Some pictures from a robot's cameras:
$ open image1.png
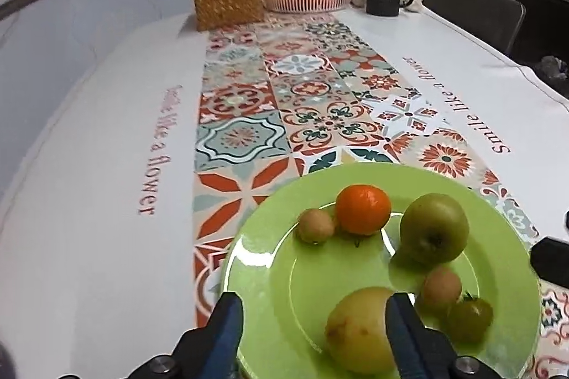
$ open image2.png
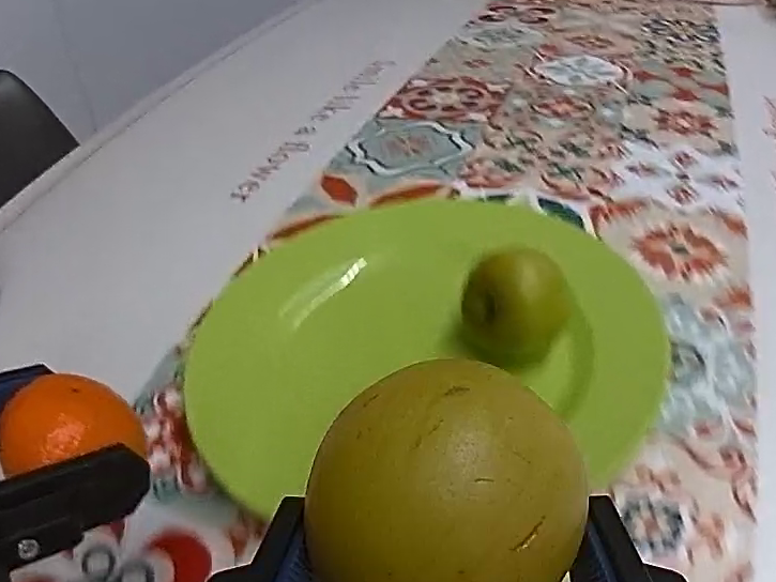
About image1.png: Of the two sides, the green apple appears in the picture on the right.
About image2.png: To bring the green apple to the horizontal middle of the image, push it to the left.
